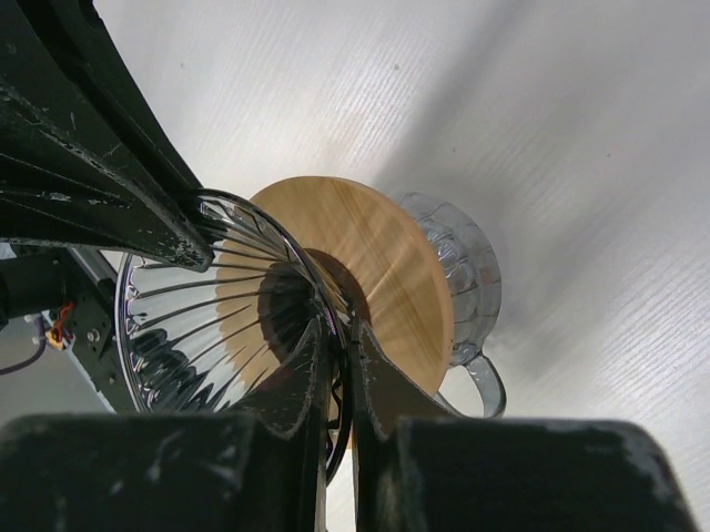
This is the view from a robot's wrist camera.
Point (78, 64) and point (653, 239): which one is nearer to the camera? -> point (78, 64)
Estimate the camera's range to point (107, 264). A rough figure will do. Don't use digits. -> four hundred fifty-two millimetres
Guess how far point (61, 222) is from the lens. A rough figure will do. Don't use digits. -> one hundred thirty-eight millimetres
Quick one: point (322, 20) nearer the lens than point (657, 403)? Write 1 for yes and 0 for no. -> 0
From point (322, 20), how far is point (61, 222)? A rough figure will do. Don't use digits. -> two hundred seven millimetres
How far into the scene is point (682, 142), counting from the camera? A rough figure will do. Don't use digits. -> one hundred ninety-three millimetres
